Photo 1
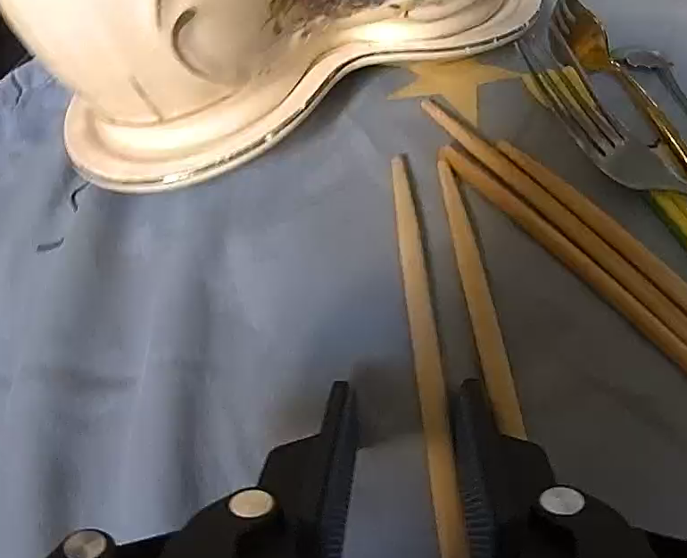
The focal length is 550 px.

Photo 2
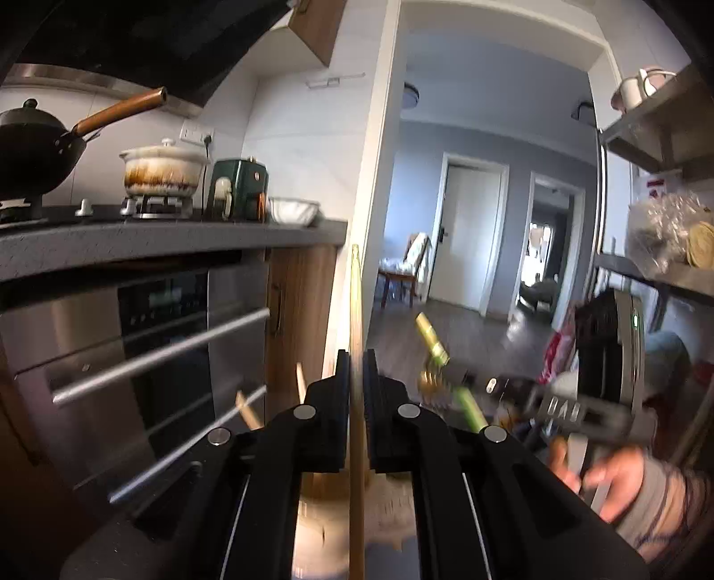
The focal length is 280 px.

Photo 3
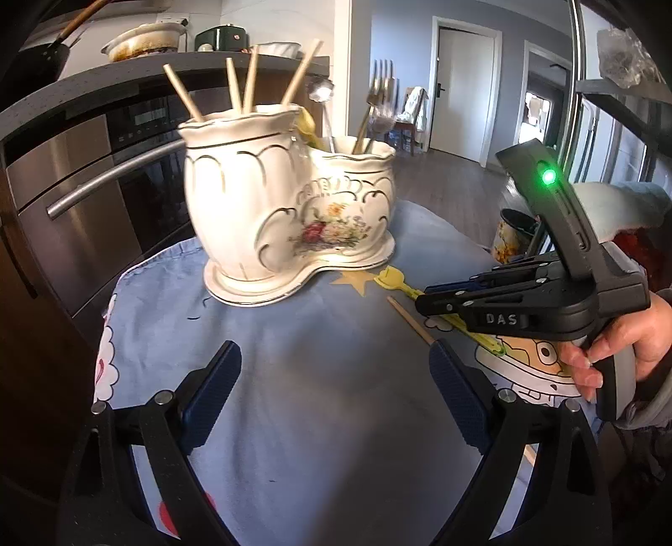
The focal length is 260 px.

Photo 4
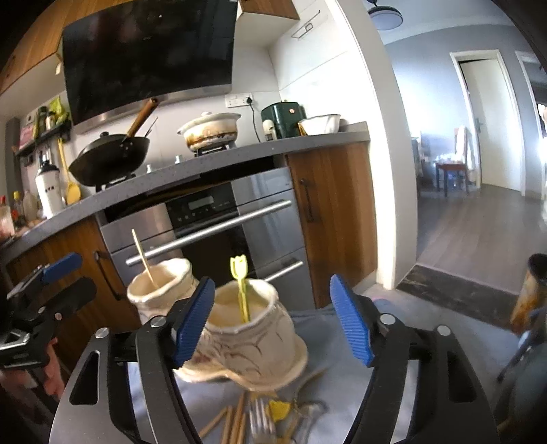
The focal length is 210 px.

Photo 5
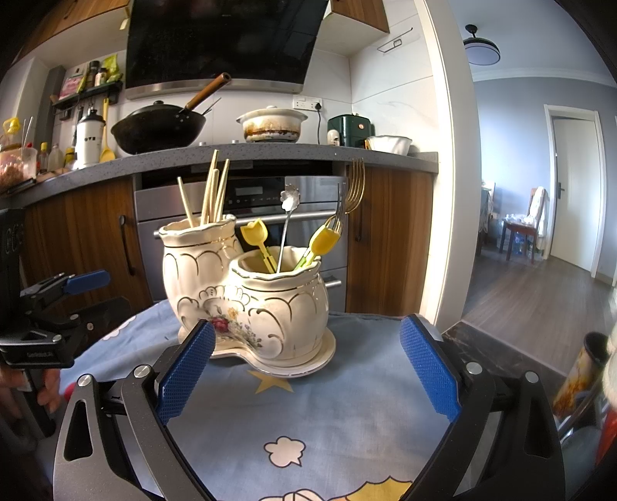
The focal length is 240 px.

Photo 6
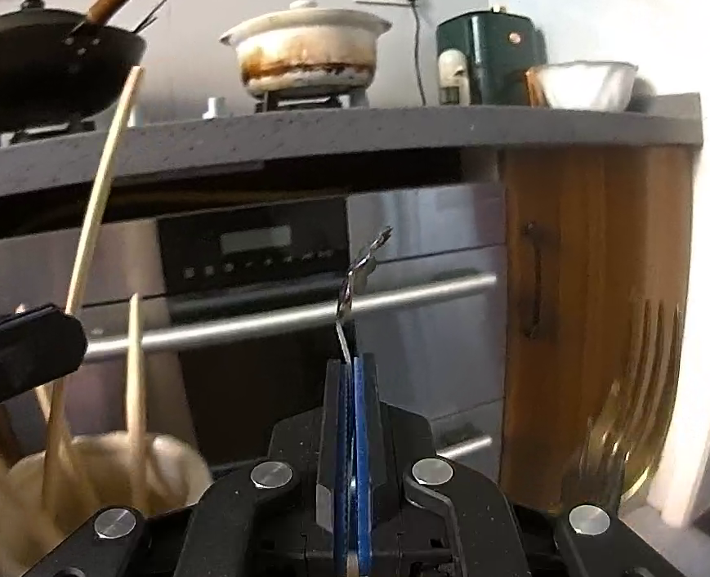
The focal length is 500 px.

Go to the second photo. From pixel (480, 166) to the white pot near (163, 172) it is 146.2 inches.
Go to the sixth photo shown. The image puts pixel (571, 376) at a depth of 26.9 inches.
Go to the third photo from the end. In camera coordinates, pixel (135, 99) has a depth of 28.9 inches.
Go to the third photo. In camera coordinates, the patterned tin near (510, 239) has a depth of 34.9 inches.
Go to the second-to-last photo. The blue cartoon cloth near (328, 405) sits 7.2 inches from the camera.
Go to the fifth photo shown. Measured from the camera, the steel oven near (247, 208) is 22.6 inches away.
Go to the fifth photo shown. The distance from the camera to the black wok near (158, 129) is 21.3 inches.
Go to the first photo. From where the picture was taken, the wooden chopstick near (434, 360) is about 5.2 inches away.
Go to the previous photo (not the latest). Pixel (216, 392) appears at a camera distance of 7.5 inches.
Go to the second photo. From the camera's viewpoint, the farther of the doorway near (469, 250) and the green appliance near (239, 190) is the doorway.
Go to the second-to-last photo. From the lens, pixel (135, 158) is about 15.6 inches away.
